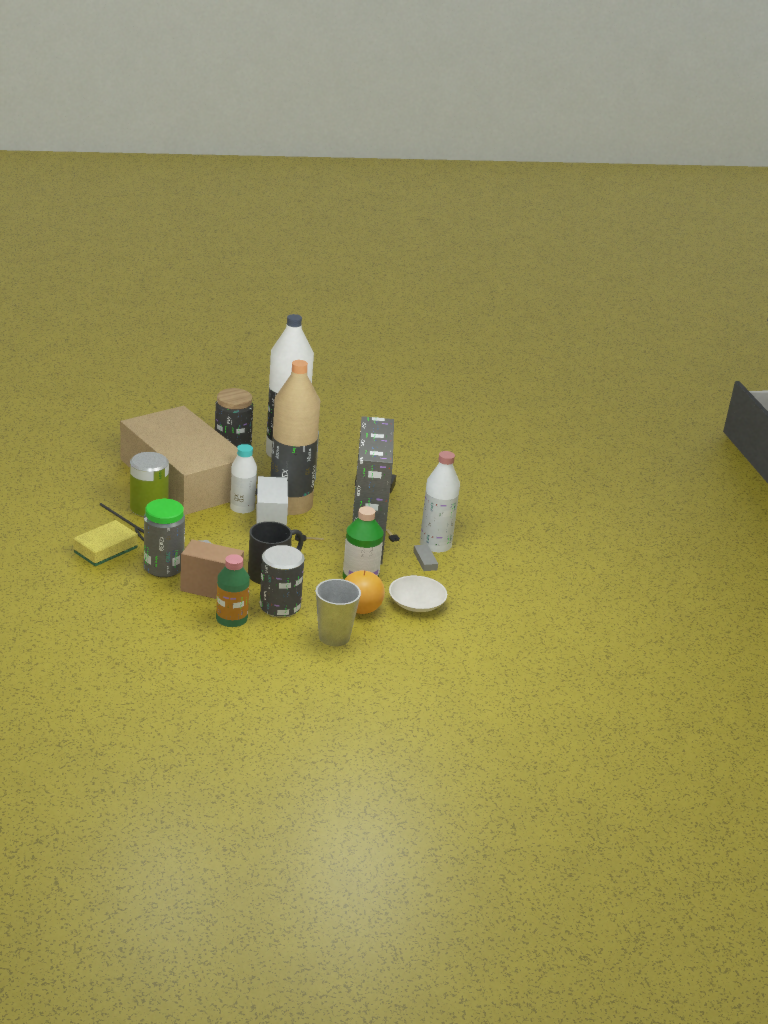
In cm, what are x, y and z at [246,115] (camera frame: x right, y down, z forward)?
(-45.4, -131.0, 472.0)

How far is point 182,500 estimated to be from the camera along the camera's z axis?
278.3cm

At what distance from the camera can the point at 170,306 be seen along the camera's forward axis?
3660 millimetres

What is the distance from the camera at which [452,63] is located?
477.6 cm

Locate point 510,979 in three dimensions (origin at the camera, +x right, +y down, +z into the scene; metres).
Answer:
(0.166, 0.615, 1.880)

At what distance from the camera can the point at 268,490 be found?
274.4 centimetres

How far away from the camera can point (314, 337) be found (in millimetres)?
3575

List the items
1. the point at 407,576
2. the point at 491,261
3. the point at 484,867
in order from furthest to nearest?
the point at 491,261 > the point at 407,576 > the point at 484,867

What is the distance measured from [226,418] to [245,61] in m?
2.123

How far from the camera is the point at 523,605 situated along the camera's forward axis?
2.634 m

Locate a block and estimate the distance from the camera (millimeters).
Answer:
(203, 567), 2536 millimeters

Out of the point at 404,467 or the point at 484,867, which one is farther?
the point at 404,467

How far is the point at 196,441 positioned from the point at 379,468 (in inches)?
18.12

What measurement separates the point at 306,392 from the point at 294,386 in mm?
26

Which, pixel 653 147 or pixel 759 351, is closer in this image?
pixel 759 351

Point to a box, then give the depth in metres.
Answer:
[374, 469], 2.603 metres

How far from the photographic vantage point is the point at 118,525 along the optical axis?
8.809 feet

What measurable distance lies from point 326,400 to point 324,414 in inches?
2.79

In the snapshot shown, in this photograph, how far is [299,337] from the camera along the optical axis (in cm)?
290.1
